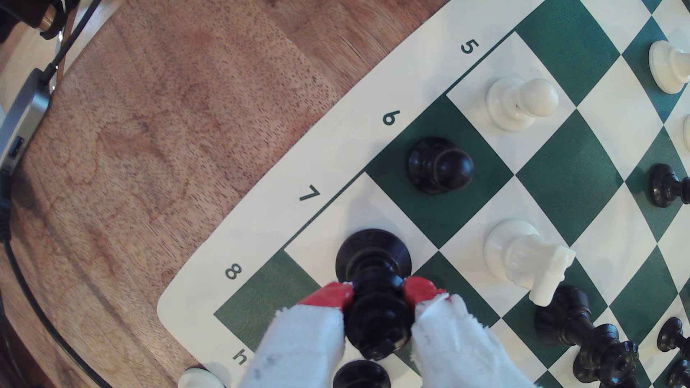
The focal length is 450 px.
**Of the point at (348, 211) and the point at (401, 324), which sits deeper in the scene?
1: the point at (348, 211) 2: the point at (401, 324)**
1

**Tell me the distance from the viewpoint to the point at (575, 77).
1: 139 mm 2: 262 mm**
1

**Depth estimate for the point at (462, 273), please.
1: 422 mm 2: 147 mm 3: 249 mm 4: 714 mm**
2

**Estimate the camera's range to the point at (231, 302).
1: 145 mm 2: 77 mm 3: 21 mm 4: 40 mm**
1

